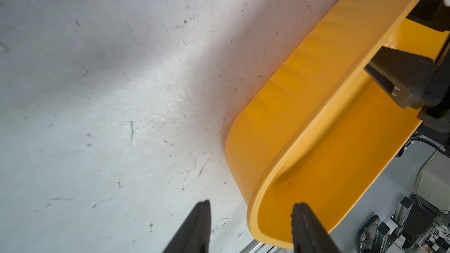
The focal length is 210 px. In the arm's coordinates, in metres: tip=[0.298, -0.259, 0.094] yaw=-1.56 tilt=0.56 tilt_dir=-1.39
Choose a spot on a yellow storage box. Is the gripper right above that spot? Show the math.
Yellow storage box: at (320, 131)
Going straight down, the gripper lands at: (198, 130)
Gap right in the image ≈ 0.145 m
Gap up in the image ≈ -0.049 m
Image right, in the arm's axes = (cos(yaw), sin(yaw)) = (cos(-1.56), sin(-1.56)) = (0.011, -1.000)
Image up, in the arm's axes = (-sin(yaw), cos(yaw)) = (1.000, 0.011)
Move = gap right × image right + gap up × image up = 0.145 × (0.011, -1.000) + (-0.049) × (1.000, 0.011) = (-0.047, -0.146) m
New position = tip + move = (0.298, -0.259) + (-0.047, -0.146) = (0.251, -0.405) m
Length of the move = √((-0.047)² + (-0.146)²) = 0.153 m
Lined up (within 0.02 m)? 0.153 ≥ 0.02, so no
